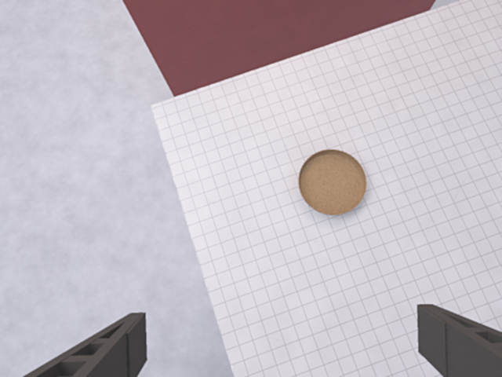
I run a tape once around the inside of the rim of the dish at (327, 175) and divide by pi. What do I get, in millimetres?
90 millimetres.
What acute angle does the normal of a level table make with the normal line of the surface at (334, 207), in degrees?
0 deg.
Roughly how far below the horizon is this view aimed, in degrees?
77 deg.
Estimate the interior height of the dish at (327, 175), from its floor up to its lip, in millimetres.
12 millimetres.
